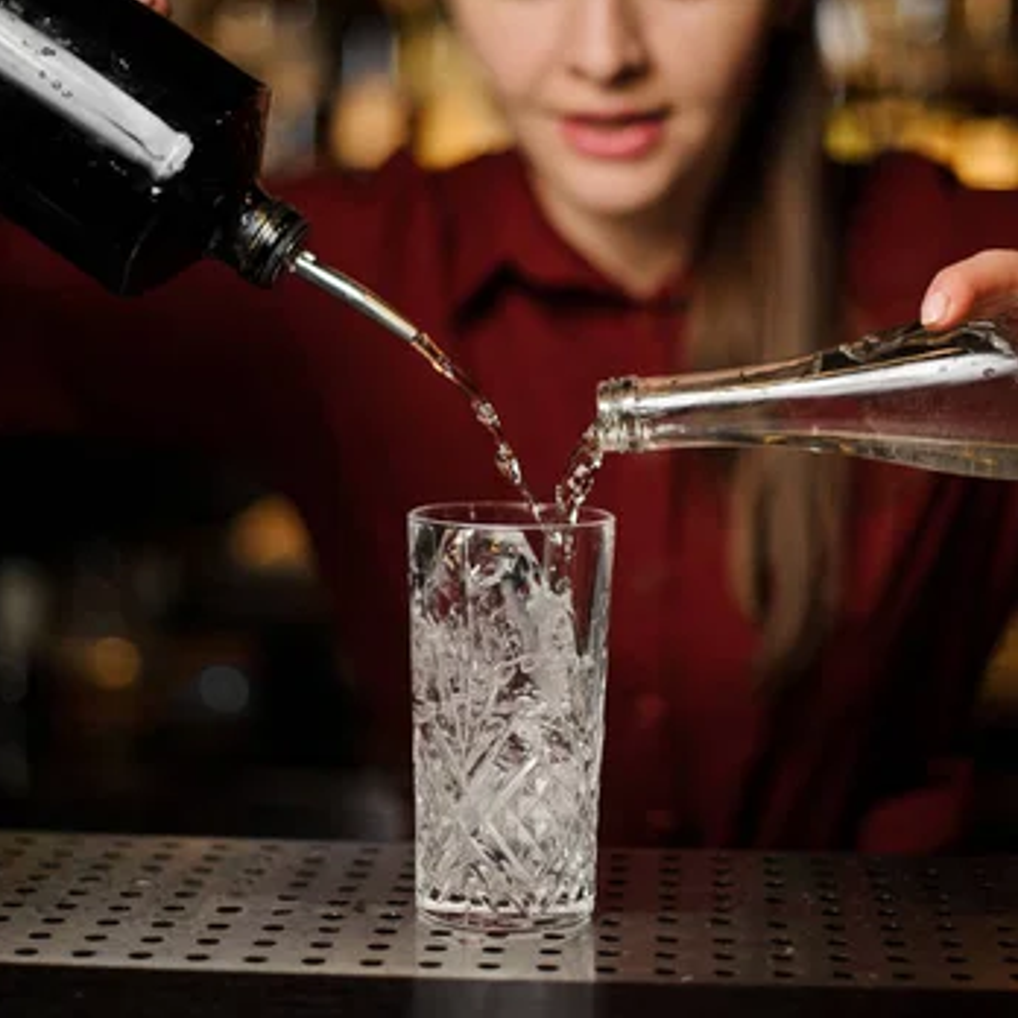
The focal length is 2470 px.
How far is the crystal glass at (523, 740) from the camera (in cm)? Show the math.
Edge pixels: (509, 502), (509, 927)
Real size: about 20.0 cm
Size in pixels = 927 - 502 = 425 px
Distance from the camera = focal length * real size / size in pixels = 2470 * 20.0 / 425 = 116.2 cm
